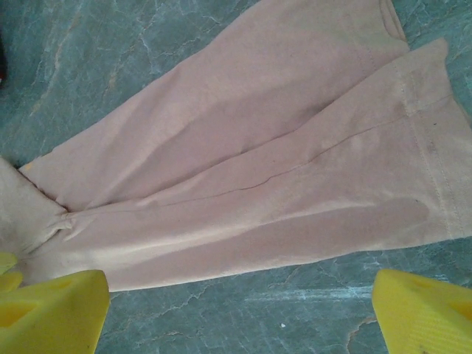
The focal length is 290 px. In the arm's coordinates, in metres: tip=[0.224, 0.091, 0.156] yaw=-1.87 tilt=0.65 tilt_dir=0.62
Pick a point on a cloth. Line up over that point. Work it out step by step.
Cloth: at (307, 140)
Going straight down, the gripper lands at: (337, 208)
Error right in the picture ≈ -0.023 m
Error up in the picture ≈ 0.050 m
Picture right, in the arm's axes = (cos(yaw), sin(yaw)) = (cos(-1.87), sin(-1.87)) = (-0.295, -0.956)
Picture up, in the arm's axes = (-sin(yaw), cos(yaw)) = (0.956, -0.295)
Move = error right × picture right + error up × picture up = -0.023 × (-0.295, -0.956) + 0.050 × (0.956, -0.295) = (0.055, 0.007) m
Goal = tip + move = (0.224, 0.091) + (0.055, 0.007) = (0.279, 0.098) m
Length of the move = √(0.055² + 0.007²) = 0.055 m
Lined up before moving (within 0.02 m)? 0.055 ≥ 0.02, so no
